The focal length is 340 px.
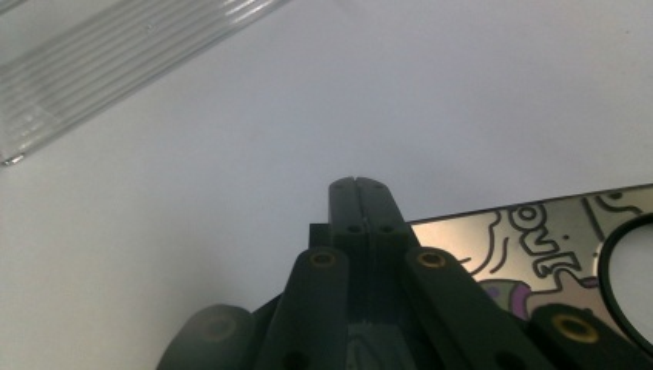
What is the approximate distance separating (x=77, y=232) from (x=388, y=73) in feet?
0.638

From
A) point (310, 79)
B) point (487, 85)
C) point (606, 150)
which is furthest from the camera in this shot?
point (310, 79)

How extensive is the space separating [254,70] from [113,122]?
9.7 cm

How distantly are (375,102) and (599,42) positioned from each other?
0.379ft

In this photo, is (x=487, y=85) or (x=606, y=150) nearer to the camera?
(x=606, y=150)

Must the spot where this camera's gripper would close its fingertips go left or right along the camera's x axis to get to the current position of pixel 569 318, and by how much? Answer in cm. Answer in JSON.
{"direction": "right", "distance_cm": 3.1}

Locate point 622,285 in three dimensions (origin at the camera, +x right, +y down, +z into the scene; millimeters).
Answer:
(110, 38, 123)

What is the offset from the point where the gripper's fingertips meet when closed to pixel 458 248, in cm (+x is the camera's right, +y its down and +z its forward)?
(4.3, 1.9, 1.9)

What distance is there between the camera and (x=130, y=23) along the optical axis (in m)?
0.246

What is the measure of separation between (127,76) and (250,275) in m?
0.166

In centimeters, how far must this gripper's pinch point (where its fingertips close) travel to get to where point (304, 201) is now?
5.7

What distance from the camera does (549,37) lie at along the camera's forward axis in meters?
0.174

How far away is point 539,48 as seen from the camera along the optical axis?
17.2cm

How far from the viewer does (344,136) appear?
17.5 centimetres

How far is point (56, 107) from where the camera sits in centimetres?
22.6

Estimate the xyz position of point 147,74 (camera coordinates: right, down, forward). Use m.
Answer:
(-0.119, -0.073, 0.221)

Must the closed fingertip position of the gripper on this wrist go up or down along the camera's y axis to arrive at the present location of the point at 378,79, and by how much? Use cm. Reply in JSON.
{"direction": "up", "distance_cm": 6.5}

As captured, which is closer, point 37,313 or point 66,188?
point 37,313

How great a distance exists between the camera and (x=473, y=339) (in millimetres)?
48

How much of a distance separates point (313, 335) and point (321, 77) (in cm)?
16.6

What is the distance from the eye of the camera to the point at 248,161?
18.1 centimetres

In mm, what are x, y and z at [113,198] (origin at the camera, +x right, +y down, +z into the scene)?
(-121, 8, 189)

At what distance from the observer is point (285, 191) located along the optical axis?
0.170m

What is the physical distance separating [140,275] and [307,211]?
0.296ft

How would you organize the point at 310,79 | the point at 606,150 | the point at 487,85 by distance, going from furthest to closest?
the point at 310,79
the point at 487,85
the point at 606,150

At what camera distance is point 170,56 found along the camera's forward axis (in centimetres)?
22.3
